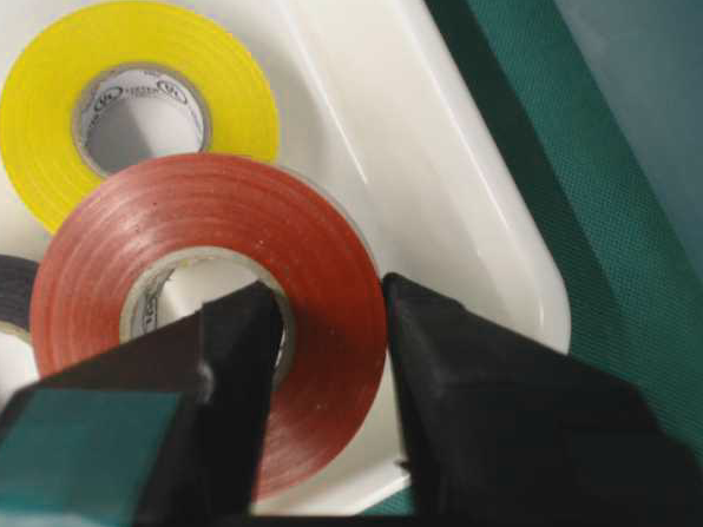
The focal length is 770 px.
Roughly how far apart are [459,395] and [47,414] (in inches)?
1.88

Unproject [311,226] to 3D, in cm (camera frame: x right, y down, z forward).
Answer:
(-0.7, -0.7, 14.3)

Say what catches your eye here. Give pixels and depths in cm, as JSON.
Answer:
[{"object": "orange-red roll", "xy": [322, 270], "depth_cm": 14.4}]

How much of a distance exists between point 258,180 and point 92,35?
10.2cm

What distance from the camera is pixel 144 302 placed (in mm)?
149

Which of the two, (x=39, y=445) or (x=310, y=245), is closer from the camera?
(x=39, y=445)

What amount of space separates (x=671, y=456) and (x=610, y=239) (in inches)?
7.55

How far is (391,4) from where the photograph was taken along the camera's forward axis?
0.710 ft

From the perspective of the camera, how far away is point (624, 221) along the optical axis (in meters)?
0.263

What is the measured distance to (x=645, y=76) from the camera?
0.882ft

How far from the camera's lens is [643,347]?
0.849ft

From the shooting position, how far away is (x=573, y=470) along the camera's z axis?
80 mm

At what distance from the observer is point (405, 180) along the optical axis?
0.779 feet

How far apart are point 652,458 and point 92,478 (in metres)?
0.058

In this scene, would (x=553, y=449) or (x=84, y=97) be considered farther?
(x=84, y=97)

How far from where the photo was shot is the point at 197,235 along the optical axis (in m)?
0.141

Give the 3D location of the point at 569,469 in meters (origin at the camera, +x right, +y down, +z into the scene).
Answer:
(0.023, 0.022, 0.080)

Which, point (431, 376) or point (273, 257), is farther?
point (273, 257)
